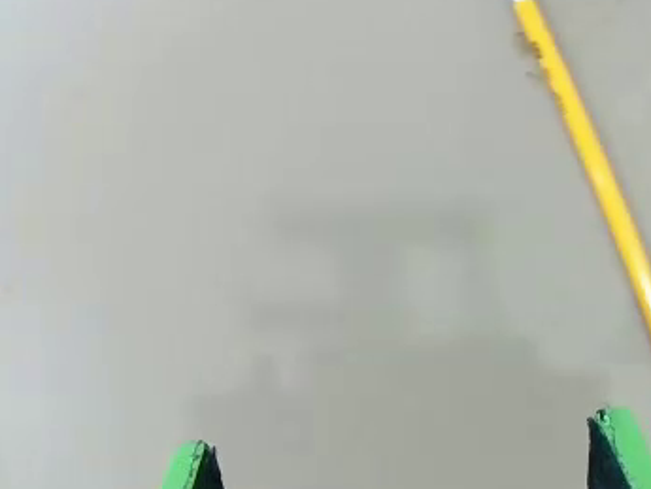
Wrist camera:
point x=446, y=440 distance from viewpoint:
241 mm.
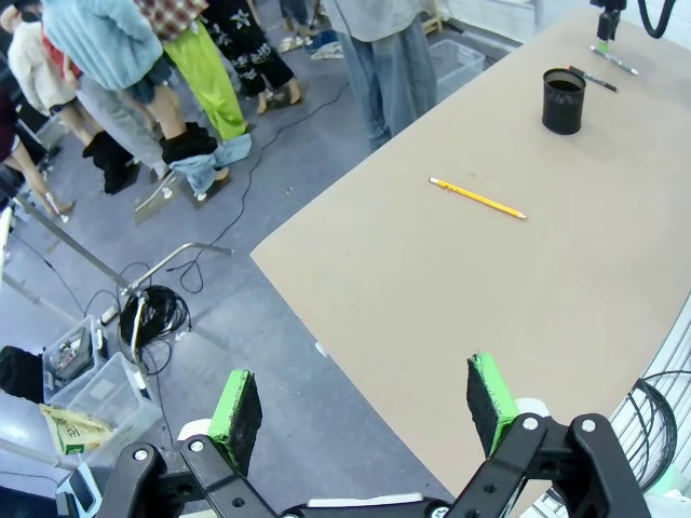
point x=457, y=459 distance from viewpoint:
420 mm.
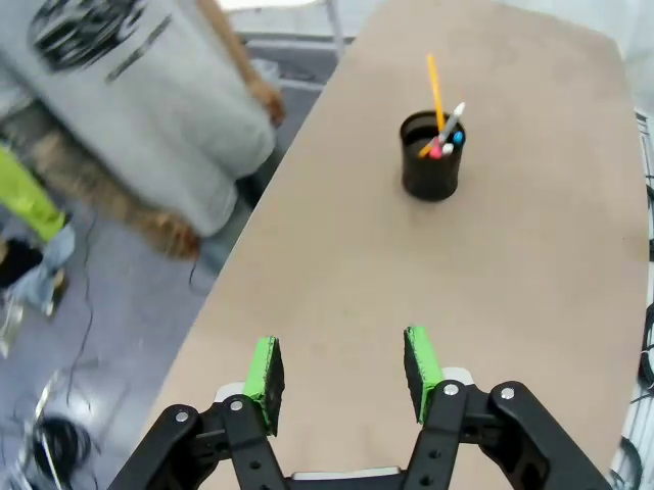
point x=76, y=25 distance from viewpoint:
326 mm.
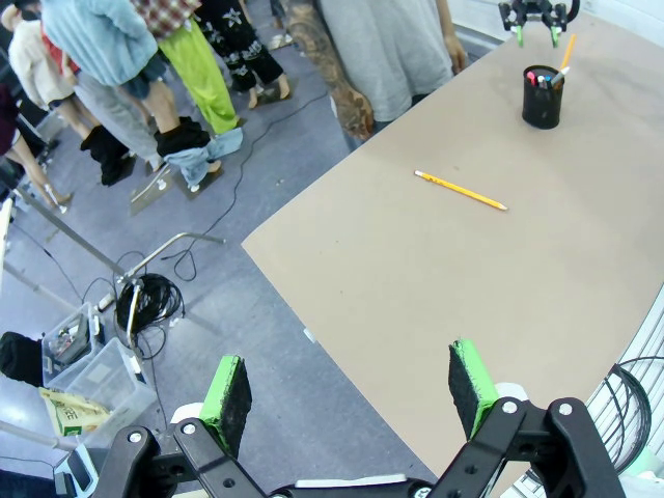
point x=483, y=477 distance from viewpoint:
70 mm.
